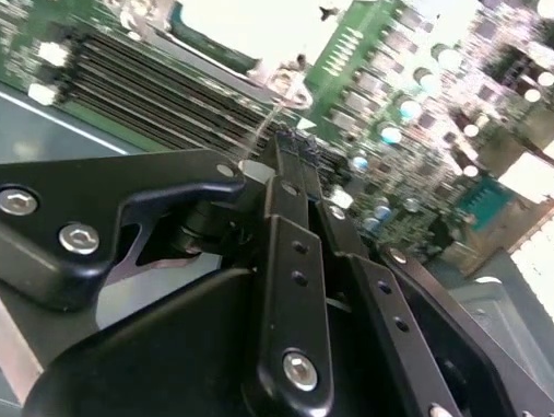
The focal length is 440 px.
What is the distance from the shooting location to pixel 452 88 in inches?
7.88

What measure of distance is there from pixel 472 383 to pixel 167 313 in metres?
0.065

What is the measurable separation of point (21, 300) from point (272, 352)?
0.041m

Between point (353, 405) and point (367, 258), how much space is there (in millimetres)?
44

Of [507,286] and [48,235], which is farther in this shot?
[507,286]

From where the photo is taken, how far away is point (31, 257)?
0.065 meters

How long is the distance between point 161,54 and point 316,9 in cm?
7.1

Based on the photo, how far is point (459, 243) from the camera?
0.720ft

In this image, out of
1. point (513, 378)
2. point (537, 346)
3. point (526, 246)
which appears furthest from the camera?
point (526, 246)

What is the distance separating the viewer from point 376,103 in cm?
20.2

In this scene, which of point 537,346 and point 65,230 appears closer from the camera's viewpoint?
point 65,230

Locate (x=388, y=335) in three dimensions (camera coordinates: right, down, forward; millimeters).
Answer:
(20, 23, 80)

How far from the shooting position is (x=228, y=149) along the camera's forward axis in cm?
21.7

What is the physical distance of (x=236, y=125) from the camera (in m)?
0.210

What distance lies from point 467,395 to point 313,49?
0.146 m

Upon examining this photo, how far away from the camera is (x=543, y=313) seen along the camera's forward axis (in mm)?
181

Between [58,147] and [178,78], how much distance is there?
0.064m

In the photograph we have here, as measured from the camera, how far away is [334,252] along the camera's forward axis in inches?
4.15

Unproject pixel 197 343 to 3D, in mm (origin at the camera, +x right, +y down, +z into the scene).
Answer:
(-13, 21, 68)

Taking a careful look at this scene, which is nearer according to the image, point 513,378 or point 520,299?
point 513,378

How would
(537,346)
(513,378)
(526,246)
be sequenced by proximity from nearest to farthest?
1. (513,378)
2. (537,346)
3. (526,246)

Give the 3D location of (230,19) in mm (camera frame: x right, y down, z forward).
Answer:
(-20, -79, 176)

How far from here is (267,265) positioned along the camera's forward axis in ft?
0.276
